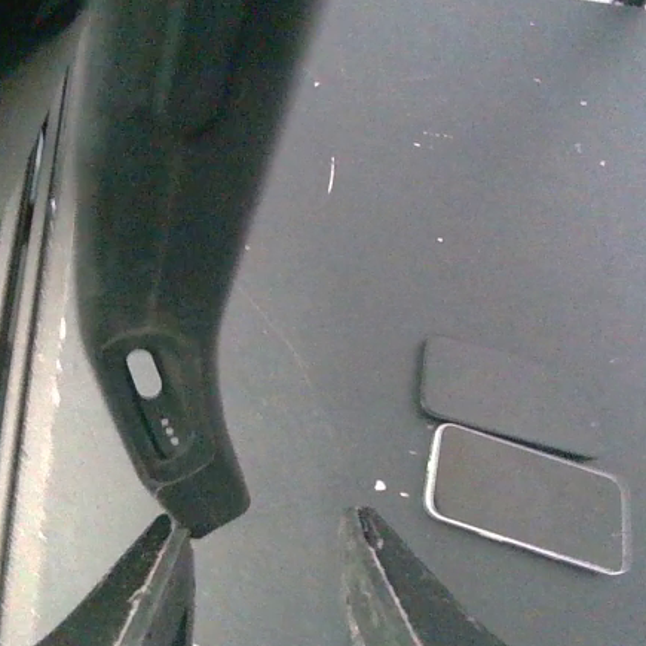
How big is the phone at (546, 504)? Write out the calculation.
Physical span ≈ 15.2 cm
Opposite edges: (427, 466), (628, 531)
Apparent span = √((628 − 427)² + (531 − 466)²) = 211 px
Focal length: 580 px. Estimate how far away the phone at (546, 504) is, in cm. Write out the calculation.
Distance = focal length × physical span ÷ apparent span = 580 × 15.2 ÷ 211 = 41.8 cm
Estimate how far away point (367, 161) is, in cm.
53.6
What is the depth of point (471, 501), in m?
0.40
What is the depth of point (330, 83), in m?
0.57
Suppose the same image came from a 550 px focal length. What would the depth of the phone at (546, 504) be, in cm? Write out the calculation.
Distance = focal length × physical span ÷ apparent span = 550 × 15.2 ÷ 211 = 39.6 cm
